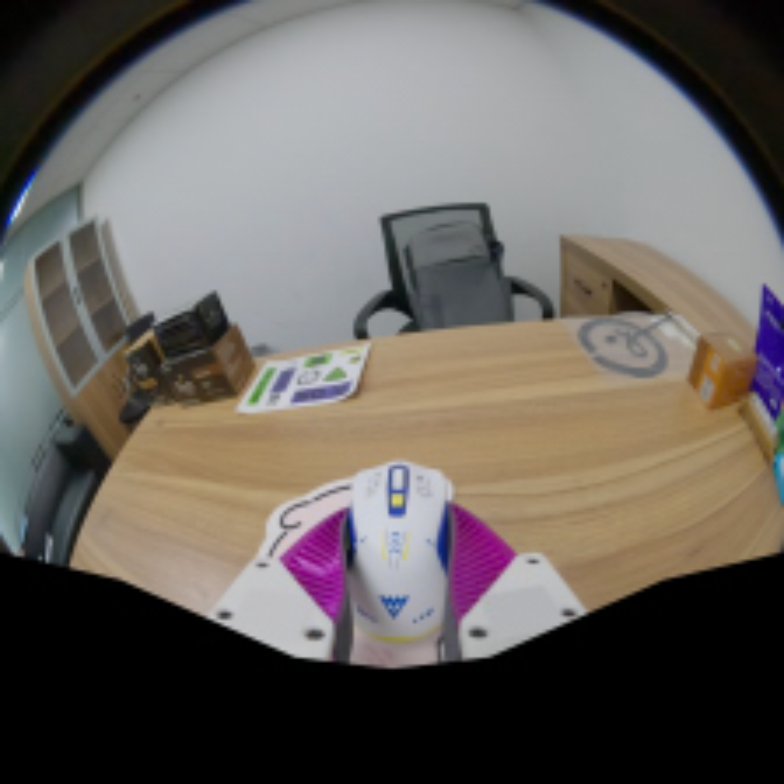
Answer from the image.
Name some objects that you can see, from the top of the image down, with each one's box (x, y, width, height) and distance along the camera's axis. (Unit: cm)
- black chair: [354, 203, 199, 137]; 95.0 cm
- black box: [154, 294, 74, 66]; 39.8 cm
- brown cardboard box: [161, 326, 95, 80]; 44.4 cm
- white printed sheet: [238, 343, 133, 70]; 45.7 cm

